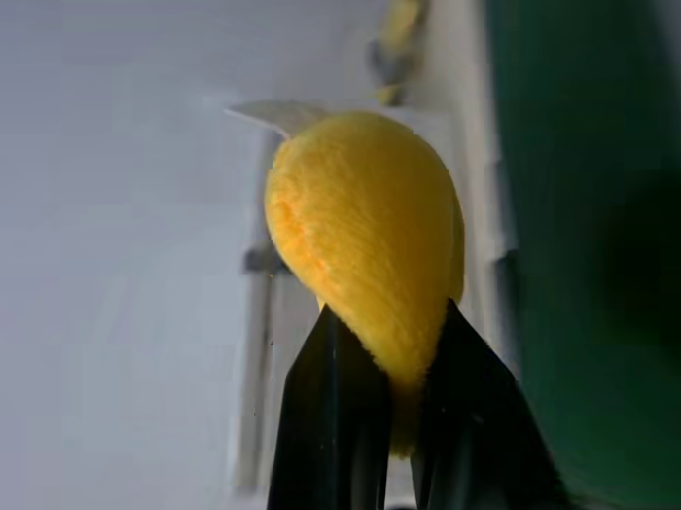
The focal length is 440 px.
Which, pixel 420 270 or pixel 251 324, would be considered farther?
pixel 251 324

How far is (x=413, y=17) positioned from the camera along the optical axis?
1.789 feet

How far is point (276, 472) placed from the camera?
0.06 meters

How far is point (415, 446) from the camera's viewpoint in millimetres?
63

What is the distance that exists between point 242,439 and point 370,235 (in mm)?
294

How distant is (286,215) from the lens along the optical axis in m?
0.07

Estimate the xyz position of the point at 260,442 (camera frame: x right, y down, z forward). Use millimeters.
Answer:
(-57, 135, 309)

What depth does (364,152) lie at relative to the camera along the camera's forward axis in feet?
0.23

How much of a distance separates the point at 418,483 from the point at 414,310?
26mm

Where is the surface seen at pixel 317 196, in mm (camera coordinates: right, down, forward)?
(-3, -9, 65)

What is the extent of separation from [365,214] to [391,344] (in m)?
0.02

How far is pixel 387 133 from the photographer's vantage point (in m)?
0.07

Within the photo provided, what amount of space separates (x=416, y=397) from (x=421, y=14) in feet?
1.87

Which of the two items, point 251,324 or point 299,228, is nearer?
point 299,228

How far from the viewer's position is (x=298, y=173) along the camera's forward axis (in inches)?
2.67

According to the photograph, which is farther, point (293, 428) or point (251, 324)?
point (251, 324)

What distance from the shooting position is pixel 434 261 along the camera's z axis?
66mm

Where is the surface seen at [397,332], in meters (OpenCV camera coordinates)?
(0.008, 0.011, 0.061)

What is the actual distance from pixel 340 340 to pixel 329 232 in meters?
0.02

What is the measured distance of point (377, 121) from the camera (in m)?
0.07
